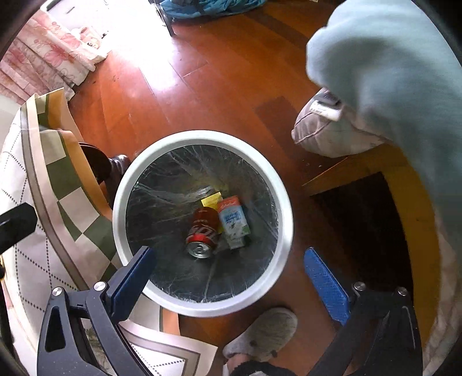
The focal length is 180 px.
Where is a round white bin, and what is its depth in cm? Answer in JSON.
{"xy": [284, 231], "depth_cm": 20.0}
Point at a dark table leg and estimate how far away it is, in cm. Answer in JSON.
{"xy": [115, 168], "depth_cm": 49.0}
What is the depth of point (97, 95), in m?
0.625
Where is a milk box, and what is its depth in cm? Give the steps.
Location: (234, 221)
Edges: (222, 226), (245, 218)
Span in pixels = √((245 − 222)² + (226 − 218)²) = 24 px
Real span ≈ 5.9 cm
Distance from the camera = focal length × real span ÷ span in pixels = 180 × 5.9 ÷ 24 = 44.2 cm
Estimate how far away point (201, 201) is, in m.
0.455
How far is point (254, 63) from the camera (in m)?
0.523
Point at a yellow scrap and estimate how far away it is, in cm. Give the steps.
Location: (212, 200)
Edges: (204, 206), (222, 198)
Span in pixels = √((222 − 204)² + (206 − 198)²) = 20 px
Real span ≈ 5.1 cm
Distance from the camera = focal length × real span ÷ span in pixels = 180 × 5.1 ÷ 20 = 45.9 cm
